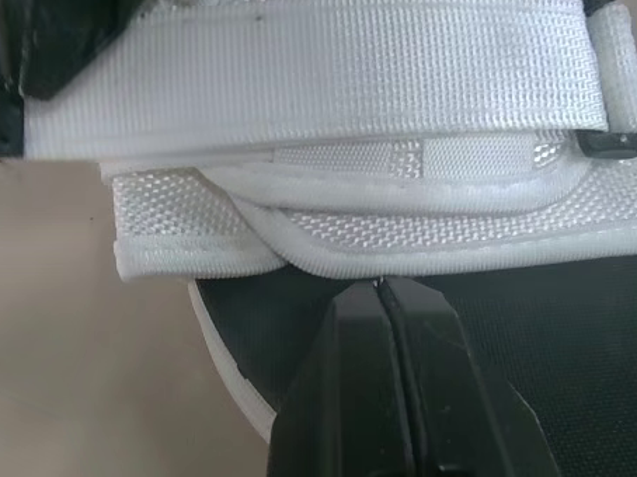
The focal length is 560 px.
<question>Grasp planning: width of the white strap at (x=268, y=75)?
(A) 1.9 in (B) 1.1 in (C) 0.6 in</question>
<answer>B</answer>
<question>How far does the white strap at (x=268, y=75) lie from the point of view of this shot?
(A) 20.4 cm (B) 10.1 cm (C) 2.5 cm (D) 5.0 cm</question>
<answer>B</answer>
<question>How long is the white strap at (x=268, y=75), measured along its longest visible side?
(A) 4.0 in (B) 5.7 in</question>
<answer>A</answer>
